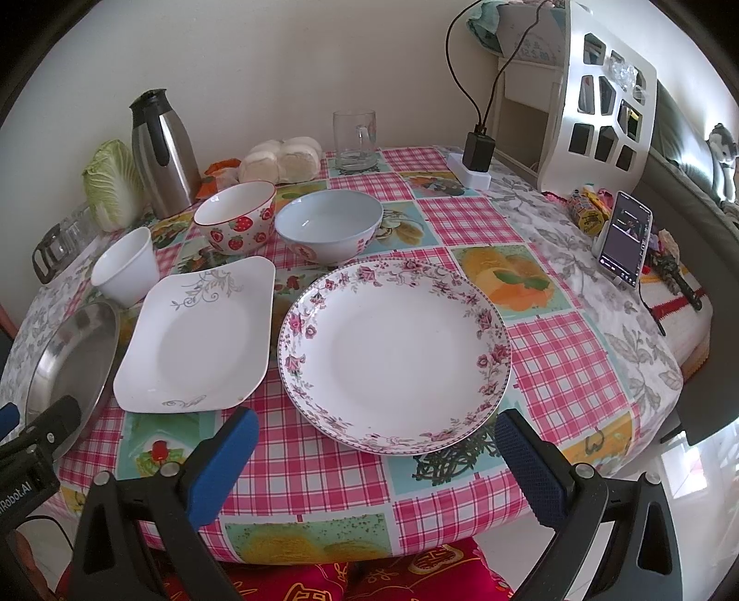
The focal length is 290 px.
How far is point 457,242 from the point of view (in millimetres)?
329

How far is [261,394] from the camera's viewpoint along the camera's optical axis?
211 millimetres

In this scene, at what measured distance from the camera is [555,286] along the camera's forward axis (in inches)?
11.20

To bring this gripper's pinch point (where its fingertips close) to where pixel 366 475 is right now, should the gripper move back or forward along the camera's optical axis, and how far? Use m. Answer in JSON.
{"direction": "forward", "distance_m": 0.042}

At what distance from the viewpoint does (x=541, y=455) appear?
0.226 feet

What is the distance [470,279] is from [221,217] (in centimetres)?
32.9

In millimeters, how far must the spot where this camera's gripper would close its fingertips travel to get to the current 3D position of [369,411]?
74

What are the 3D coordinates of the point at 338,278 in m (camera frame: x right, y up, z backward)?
(-0.033, 0.043, -0.255)

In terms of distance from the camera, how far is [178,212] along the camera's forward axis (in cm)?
43.3

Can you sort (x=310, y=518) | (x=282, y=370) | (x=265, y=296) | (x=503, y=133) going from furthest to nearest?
1. (x=503, y=133)
2. (x=265, y=296)
3. (x=282, y=370)
4. (x=310, y=518)

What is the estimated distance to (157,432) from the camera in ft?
0.591

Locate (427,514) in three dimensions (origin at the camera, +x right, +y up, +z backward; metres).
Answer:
(0.035, -0.123, -0.154)

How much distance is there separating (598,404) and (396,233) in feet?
0.977

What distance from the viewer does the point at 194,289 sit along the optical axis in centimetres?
26.8

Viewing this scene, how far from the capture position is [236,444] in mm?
83

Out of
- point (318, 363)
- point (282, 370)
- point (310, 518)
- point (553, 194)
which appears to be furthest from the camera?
point (553, 194)

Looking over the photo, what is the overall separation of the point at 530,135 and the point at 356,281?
2.452 feet

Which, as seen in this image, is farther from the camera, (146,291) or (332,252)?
(146,291)

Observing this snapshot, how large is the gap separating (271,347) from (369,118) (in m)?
0.435

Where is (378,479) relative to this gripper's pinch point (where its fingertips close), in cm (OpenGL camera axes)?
(0.1, -6.6, -4.0)

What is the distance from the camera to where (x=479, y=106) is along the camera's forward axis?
0.538 m

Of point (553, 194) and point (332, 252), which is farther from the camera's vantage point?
point (553, 194)

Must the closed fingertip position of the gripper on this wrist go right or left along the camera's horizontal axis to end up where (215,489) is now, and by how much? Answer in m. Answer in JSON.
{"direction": "left", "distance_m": 0.049}

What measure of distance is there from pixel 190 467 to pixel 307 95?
703 mm

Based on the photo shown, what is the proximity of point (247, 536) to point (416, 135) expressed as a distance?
797 millimetres

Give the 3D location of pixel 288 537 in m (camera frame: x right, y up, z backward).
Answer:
(-0.057, -0.140, -0.143)

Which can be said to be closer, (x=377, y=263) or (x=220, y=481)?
(x=220, y=481)
